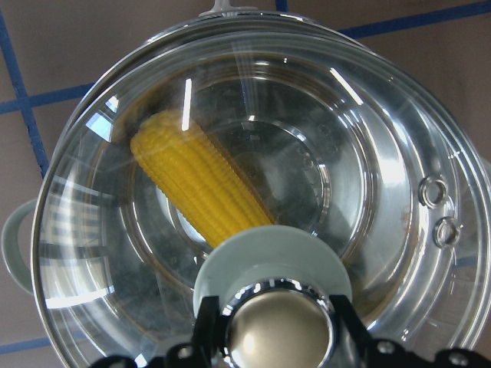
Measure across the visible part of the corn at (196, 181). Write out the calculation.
Real size: about 5.1 cm
Edge pixels: (172, 203), (227, 155)
Size in pixels = sqrt((227 - 172)^2 + (203 - 155)^2) = 73 px
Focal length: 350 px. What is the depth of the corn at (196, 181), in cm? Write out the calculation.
Distance = focal length * real size / size in pixels = 350 * 5.1 / 73 = 24.5 cm
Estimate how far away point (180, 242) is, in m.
0.263
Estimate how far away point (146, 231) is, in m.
0.244
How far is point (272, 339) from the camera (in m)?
0.129
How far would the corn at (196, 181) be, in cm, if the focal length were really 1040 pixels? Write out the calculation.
Distance = focal length * real size / size in pixels = 1040 * 5.1 / 73 = 72.7 cm
